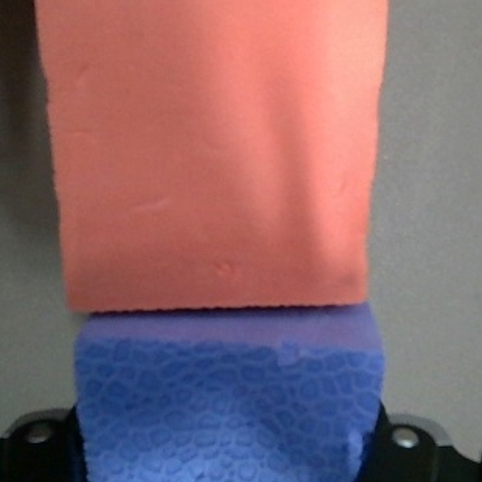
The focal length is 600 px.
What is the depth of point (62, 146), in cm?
10.3
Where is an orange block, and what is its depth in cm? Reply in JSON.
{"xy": [212, 106], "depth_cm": 10.3}
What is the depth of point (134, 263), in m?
0.110
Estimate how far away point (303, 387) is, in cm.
11.1
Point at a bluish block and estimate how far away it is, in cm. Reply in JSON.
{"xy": [229, 420], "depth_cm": 11.2}
